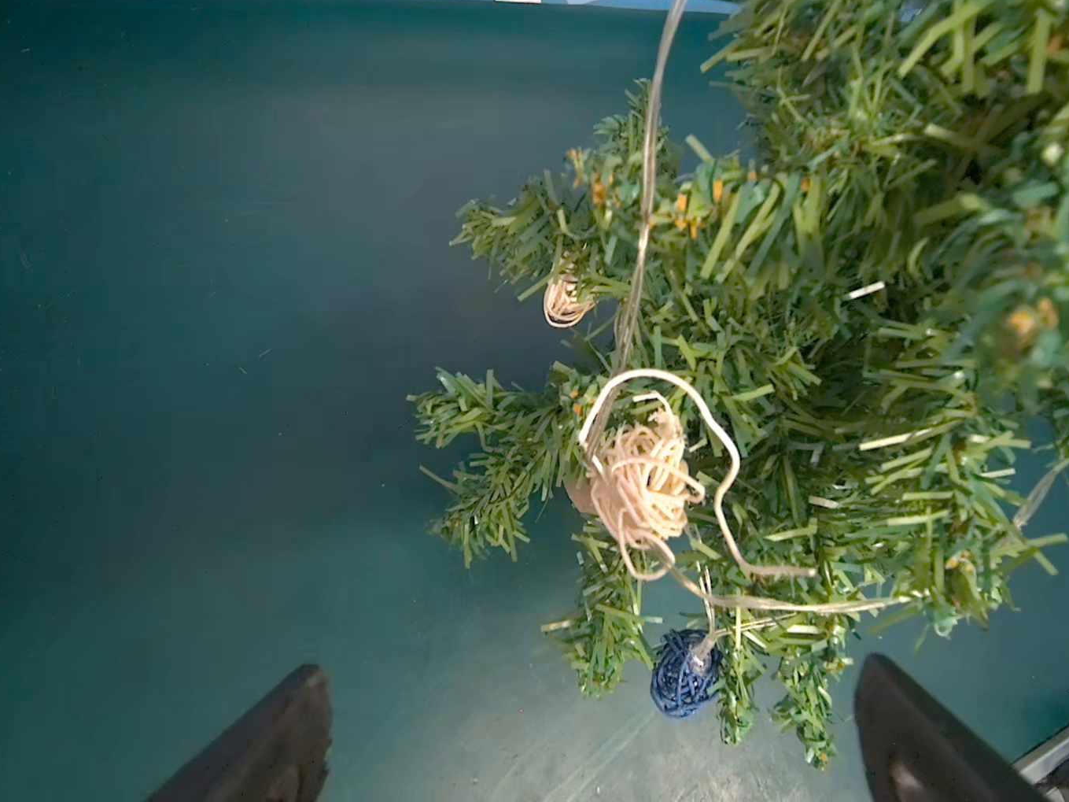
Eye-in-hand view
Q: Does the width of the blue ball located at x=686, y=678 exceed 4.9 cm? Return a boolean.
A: false
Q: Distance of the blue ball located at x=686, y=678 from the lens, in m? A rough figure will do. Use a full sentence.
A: From the viewpoint of this photo, the blue ball located at x=686, y=678 is 0.21 m away.
